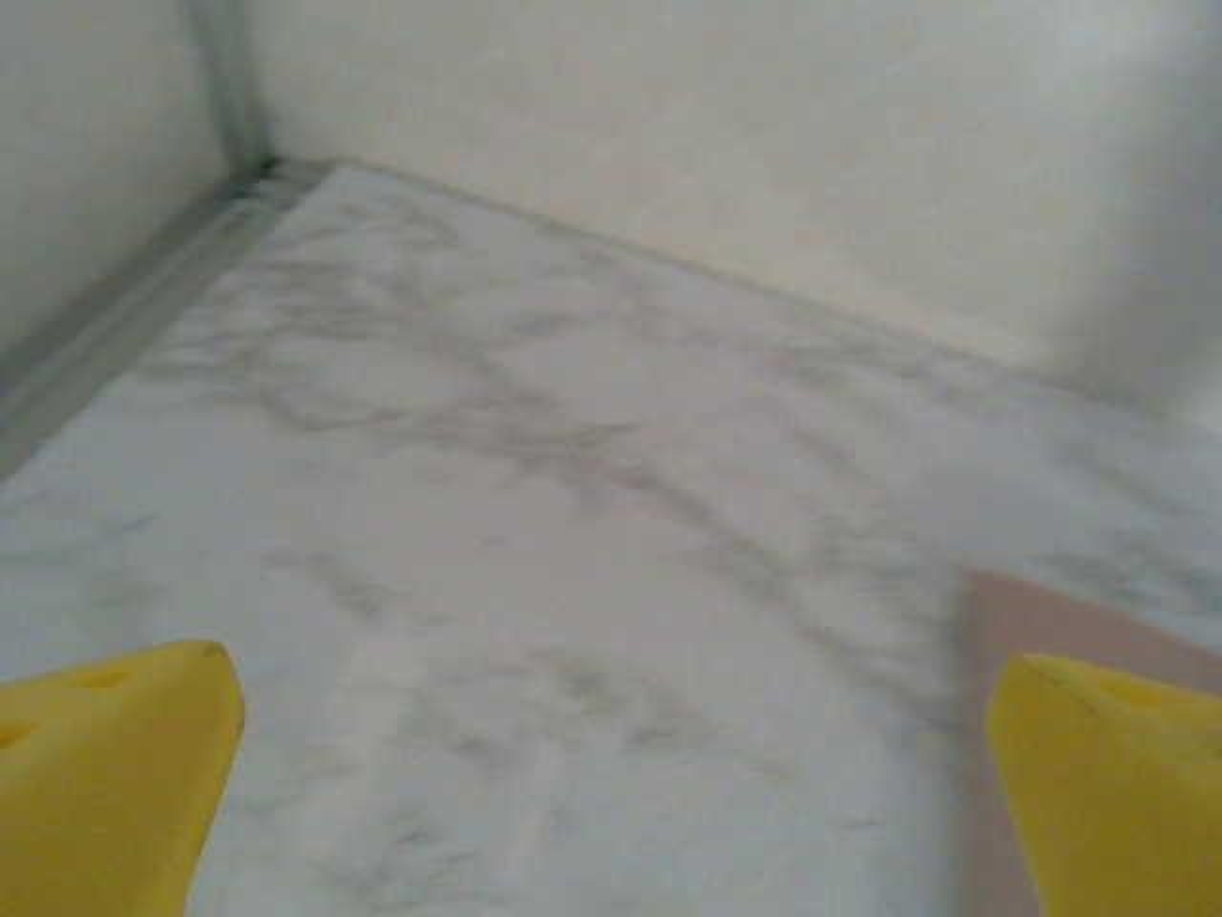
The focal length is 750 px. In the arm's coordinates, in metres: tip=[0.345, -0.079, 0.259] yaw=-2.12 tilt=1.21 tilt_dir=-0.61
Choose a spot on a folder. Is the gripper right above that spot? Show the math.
Folder: pixel (1068, 621)
Spot straight below the gripper: below the image
Error right in the image ~ 0.298 m
Error up in the image ~ 0.158 m
Image right, in the arm's axes = (cos(yaw), sin(yaw)) = (cos(-2.12), sin(-2.12)) = (-0.522, -0.853)
Image up, in the arm's axes = (-sin(yaw), cos(yaw)) = (0.853, -0.522)
Move = error right * image right + error up * image up = 0.298 * (-0.522, -0.853) + 0.158 * (0.853, -0.522) = (-0.021, -0.337) m
Goal = tip + move = (0.345, -0.079) + (-0.021, -0.337) = (0.324, -0.416) m
Length of the move = sqrt((-0.021)**2 + (-0.337)**2) = 0.338 m
Lined up (within 0.02 m)? 0.338 >= 0.02, so no
